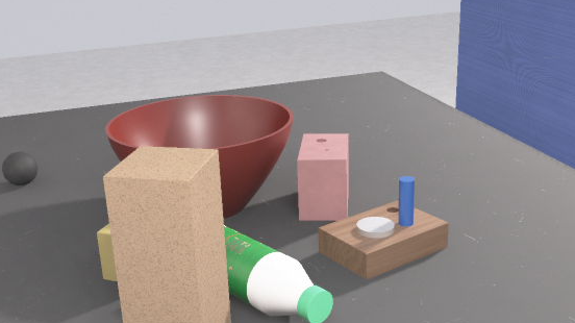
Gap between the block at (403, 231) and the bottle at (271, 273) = 7.2 centimeters
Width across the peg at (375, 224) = 3.8 centimeters
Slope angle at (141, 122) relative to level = 71 degrees
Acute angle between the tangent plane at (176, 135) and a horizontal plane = 62 degrees
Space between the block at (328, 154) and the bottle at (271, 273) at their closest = 12.3 centimeters
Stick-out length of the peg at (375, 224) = 0.6 centimeters
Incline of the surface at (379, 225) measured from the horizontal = 0 degrees
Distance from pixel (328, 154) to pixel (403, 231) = 13.7 centimeters
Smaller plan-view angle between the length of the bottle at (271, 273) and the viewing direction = 42 degrees
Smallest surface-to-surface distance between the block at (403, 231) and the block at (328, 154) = 4.1 centimeters
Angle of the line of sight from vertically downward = 70 degrees
